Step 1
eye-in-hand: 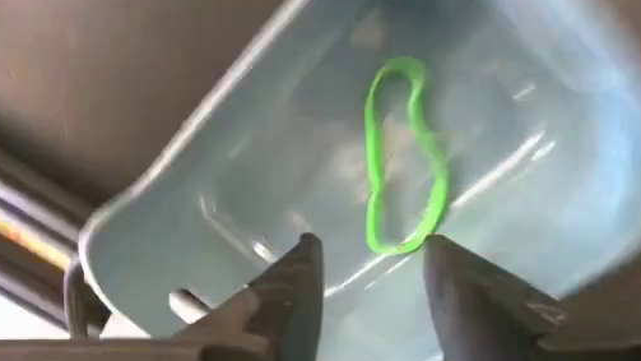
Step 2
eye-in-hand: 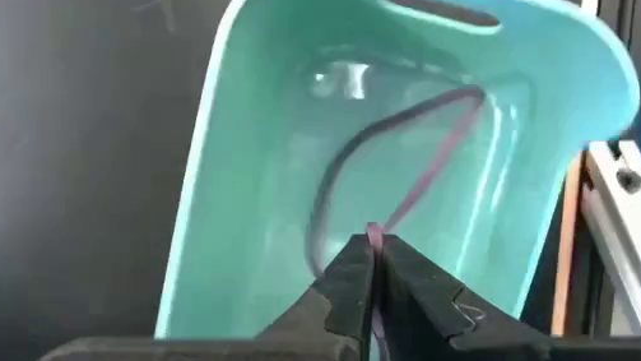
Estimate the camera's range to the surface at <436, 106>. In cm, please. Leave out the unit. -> 15.7
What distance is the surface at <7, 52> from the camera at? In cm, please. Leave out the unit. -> 16.1
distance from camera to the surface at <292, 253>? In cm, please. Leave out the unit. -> 16.7
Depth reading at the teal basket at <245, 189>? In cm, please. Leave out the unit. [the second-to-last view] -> 17.8
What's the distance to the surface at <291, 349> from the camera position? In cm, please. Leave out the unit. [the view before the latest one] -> 6.7
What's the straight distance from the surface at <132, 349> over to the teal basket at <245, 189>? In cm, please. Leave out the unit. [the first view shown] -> 14.4
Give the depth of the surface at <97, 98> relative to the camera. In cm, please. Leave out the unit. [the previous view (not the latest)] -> 17.9
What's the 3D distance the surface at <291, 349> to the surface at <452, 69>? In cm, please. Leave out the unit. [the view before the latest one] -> 11.4
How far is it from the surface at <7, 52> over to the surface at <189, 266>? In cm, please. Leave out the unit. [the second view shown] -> 12.2
